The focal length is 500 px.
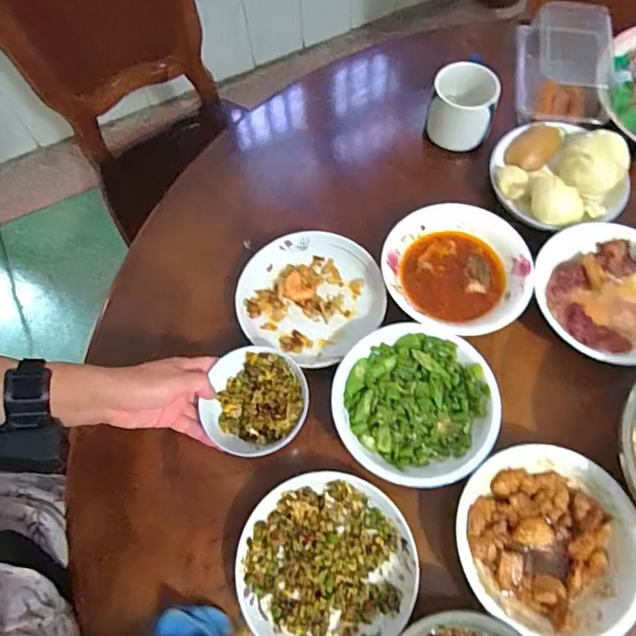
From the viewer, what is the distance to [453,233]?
2.096ft

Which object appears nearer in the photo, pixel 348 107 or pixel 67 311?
pixel 67 311

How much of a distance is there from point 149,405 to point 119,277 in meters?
0.27

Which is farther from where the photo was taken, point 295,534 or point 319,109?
point 319,109

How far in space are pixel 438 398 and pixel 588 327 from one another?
0.20 m

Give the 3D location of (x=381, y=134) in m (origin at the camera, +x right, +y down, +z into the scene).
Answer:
(0.254, -0.722, 1.999)

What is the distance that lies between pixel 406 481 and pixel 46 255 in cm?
149.9

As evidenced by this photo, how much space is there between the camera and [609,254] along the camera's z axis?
24.40 inches

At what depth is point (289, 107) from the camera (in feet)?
6.43

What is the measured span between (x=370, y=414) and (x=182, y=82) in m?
1.57

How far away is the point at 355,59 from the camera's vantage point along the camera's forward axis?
189.9cm

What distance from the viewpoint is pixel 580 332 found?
583mm

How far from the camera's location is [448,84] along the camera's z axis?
28.56 inches

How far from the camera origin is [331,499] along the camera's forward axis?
538 millimetres

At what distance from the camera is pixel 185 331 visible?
64.9 centimetres

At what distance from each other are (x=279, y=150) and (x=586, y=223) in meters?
1.71

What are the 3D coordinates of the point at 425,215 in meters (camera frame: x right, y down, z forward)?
(0.136, -0.128, 0.632)

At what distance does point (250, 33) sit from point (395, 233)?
1.64m

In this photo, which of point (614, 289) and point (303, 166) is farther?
point (303, 166)

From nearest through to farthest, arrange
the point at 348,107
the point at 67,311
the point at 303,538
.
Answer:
the point at 303,538, the point at 67,311, the point at 348,107

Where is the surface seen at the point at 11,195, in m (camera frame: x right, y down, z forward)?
(-0.995, -0.398, 1.668)

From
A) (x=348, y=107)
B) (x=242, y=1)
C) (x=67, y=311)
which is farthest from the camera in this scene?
(x=348, y=107)

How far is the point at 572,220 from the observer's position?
63.3 cm
